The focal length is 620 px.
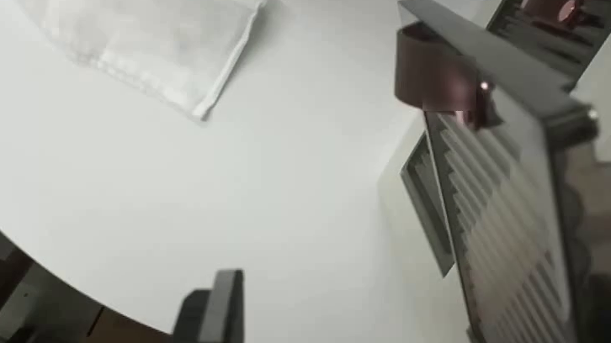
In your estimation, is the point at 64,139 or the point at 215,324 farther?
the point at 64,139

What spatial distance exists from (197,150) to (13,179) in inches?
8.18

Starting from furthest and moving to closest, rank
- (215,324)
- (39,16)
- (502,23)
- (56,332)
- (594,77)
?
(56,332) > (39,16) > (502,23) > (594,77) > (215,324)

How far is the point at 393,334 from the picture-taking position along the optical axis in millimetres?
747

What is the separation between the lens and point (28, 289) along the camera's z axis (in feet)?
5.107

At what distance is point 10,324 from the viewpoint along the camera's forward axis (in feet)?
5.037

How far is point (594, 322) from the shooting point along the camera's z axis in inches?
5.96

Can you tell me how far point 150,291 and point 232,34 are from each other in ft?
1.059

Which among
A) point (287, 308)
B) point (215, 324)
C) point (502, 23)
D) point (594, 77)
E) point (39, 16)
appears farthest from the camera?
point (287, 308)

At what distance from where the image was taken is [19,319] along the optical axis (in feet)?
5.143

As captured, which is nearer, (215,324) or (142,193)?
(215,324)

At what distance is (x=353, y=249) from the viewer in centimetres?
70.2

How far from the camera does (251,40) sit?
24.13 inches

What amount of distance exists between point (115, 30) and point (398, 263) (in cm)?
39.0

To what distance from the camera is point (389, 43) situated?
61.5 cm

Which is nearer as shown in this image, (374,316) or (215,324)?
(215,324)

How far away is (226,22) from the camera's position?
59.2 cm

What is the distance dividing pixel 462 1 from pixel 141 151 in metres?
0.355

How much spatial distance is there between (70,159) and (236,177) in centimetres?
17.8

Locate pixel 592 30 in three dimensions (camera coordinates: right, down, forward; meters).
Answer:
(0.167, -0.082, 0.372)

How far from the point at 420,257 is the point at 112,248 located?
39.5 centimetres

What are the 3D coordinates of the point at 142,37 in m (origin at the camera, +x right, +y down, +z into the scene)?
(-0.157, -0.128, 0.604)

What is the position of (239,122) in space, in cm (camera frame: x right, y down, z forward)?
(-6.9, -5.0, 64.6)
